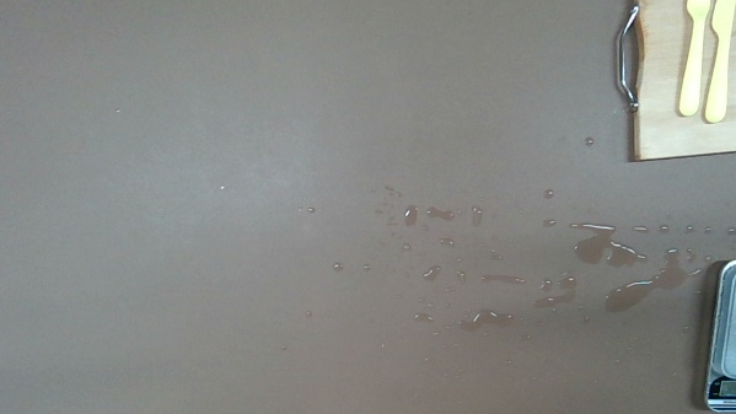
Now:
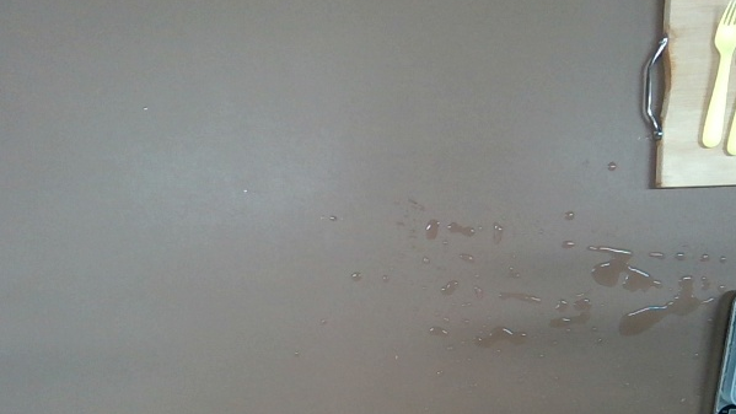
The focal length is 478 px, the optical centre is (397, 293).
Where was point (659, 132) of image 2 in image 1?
[635, 103]
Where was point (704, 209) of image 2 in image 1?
[686, 179]
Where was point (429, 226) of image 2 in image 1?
[408, 212]
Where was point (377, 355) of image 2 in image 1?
[364, 345]
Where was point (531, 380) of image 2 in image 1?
[520, 362]
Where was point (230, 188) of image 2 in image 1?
[207, 186]
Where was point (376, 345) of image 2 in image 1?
[362, 335]
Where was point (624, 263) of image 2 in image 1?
[607, 239]
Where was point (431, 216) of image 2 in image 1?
[409, 202]
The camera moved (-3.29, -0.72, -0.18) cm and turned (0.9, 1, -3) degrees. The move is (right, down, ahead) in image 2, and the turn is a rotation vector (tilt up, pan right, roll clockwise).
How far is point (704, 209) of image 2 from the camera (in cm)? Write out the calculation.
Same point in image 1: (686, 179)
Lens distortion: small
With the camera's turn undone = (686, 179) rotated by (-0.9, -1, 3) degrees = (679, 203)
Shift in x = 679 − 704 = -25 px
Pixels from centre = 679 − 397 = 282 px
Depth = (focal length × move right − pixels from centre × move ahead) / shift = (478 × (-3.29) − 282 × (-0.18)) / (-25) = (-1572.62 − (-50.76)) / (-25) = -1521.86 / (-25) = 60.9 cm
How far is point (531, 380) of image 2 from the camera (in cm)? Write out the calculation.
Same point in image 1: (520, 362)
Lens distortion: small
With the camera's turn undone = (520, 362) rotated by (-0.9, -1, 3) degrees = (507, 375)
Shift in x = 507 − 531 = -24 px
Pixels from centre = 507 − 397 = 110 px
Depth = (focal length × move right − pixels from centre × move ahead) / shift = (478 × (-3.29) − 110 × (-0.18)) / (-24) = (-1572.62 − (-19.8)) / (-24) = -1552.82 / (-24) = 64.7 cm
